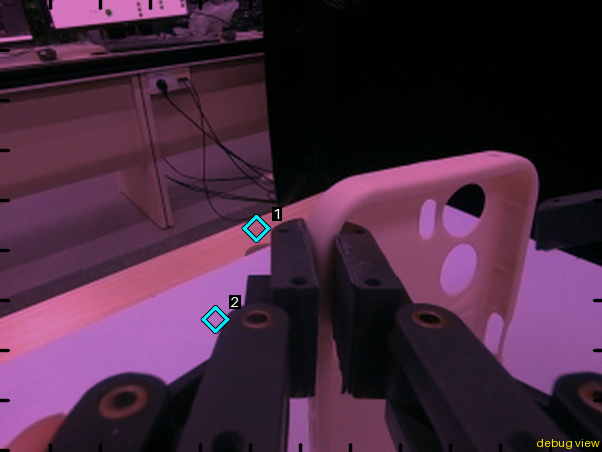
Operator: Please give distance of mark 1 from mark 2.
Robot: approximately 20.2 cm
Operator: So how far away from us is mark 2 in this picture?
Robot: approximately 39.4 cm
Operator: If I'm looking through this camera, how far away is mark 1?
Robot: approximately 57.5 cm
